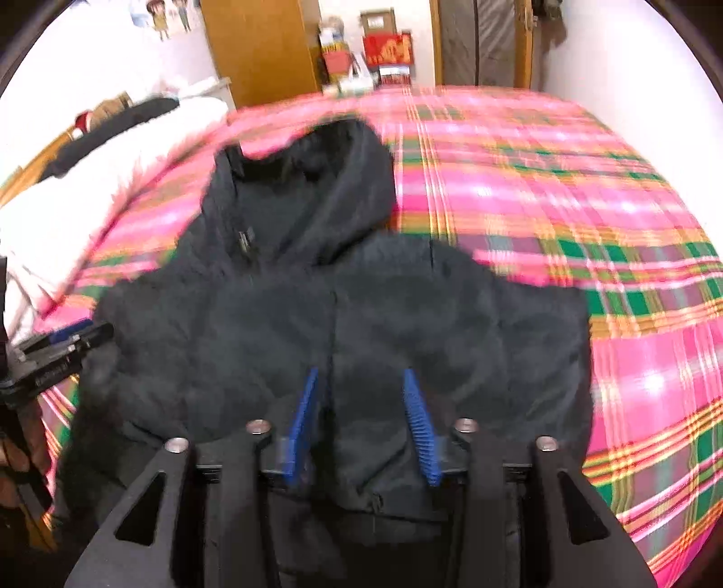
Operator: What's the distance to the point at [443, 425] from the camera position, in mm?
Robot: 73 millimetres, roughly.
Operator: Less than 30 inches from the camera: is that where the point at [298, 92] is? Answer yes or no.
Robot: no
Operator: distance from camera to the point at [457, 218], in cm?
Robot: I'd estimate 30.0 centimetres.
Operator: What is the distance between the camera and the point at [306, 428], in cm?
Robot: About 7.7 centimetres.
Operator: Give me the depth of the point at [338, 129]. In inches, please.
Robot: It's 11.0 inches away.
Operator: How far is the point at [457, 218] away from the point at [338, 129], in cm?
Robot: roughly 17.6 centimetres
